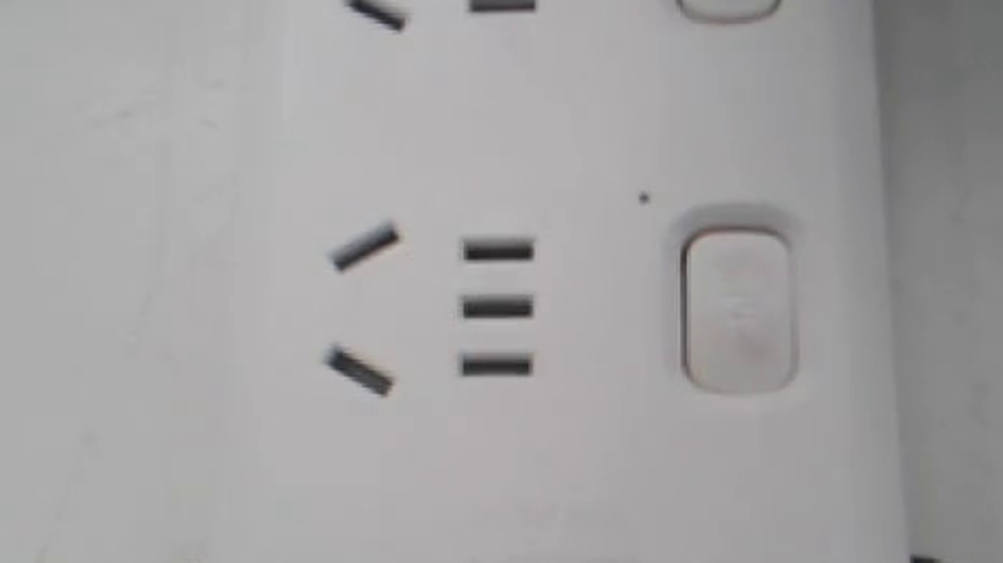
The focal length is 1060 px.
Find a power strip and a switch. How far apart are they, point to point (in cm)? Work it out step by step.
Power strip: at (559, 559), depth ≈ 10.5 cm
Switch: at (737, 271), depth ≈ 11.1 cm
Offset across the image ≈ 3.4 cm
Depth offset = 11.1 - 10.5 = 0.6 cm
Total distance = √(offset across the image² + depth offset²) = √(3.4² + 0.6²) = 3.5 cm
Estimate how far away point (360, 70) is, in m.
0.120
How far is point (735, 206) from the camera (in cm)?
11.2
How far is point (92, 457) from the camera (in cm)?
14.1
